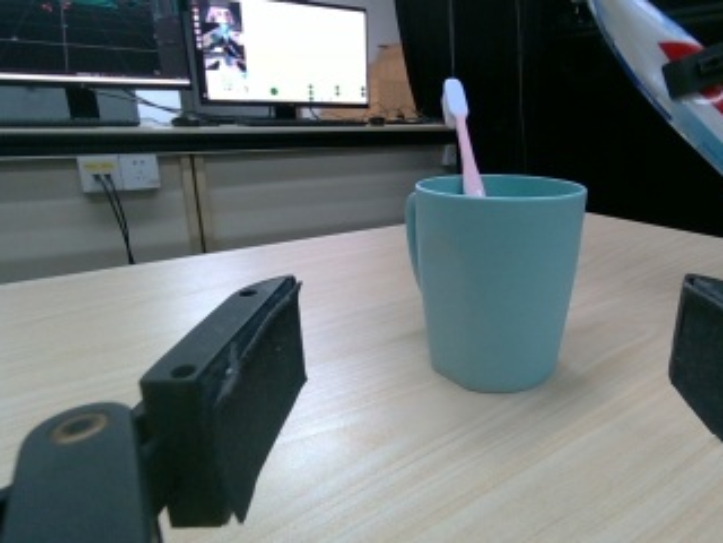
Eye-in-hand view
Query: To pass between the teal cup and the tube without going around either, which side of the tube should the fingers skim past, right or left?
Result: left
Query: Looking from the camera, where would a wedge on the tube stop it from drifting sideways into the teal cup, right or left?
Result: left
